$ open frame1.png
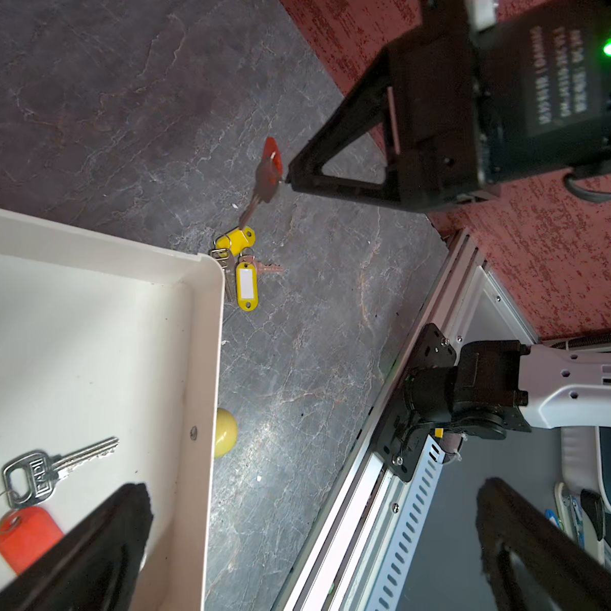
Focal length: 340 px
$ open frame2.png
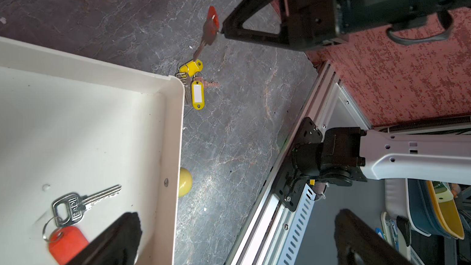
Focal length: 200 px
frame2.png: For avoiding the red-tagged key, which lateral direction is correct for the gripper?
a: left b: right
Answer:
b
